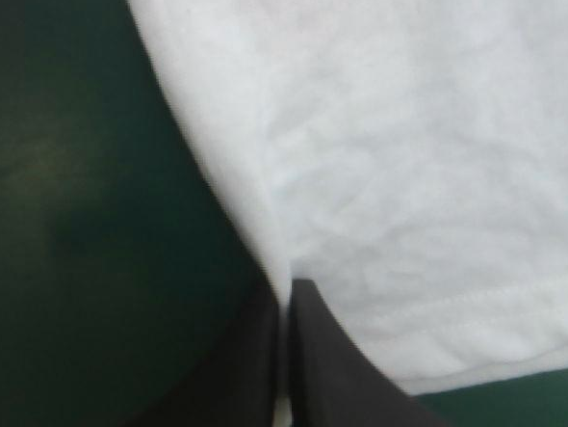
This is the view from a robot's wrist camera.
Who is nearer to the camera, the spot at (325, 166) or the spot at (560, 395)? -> spot at (325, 166)
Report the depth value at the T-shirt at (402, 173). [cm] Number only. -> 11.1
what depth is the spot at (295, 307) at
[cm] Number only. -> 10.2
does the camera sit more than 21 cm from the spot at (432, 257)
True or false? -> false
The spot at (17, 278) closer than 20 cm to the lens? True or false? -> true
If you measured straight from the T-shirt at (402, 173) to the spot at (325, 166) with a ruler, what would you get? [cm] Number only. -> 1.9
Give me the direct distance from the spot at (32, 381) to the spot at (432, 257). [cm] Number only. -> 9.8
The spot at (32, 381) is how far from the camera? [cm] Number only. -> 11.2
